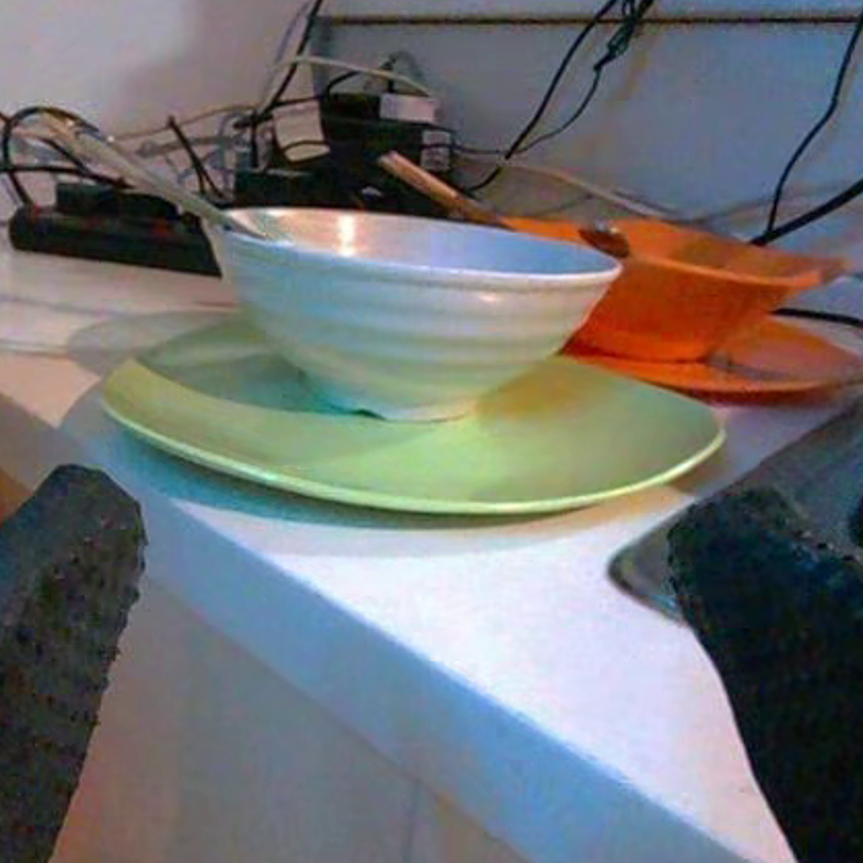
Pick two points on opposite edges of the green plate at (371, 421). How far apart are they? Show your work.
True size ≈ 20.8 cm
Endpoints: (106, 390), (703, 460)
Apparent size = √((703 − 106)² + (460 − 390)²) = 601 px
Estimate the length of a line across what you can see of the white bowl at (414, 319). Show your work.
True size ≈ 11.6 cm
Endpoints: (239, 296), (566, 340)
Apparent size = √((566 − 239)² + (340 − 296)²) = 330 px
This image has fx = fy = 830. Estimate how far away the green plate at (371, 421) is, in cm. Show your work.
Distance from the camera = focal length × true size / apparent size = 830 × 20.8 / 601 = 28.7 cm
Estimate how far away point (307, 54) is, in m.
0.842
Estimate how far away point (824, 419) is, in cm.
38.4
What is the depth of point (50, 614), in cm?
7.3
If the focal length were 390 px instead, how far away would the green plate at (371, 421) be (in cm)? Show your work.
Distance from the camera = focal length × true size / apparent size = 390 × 20.8 / 601 = 13.5 cm
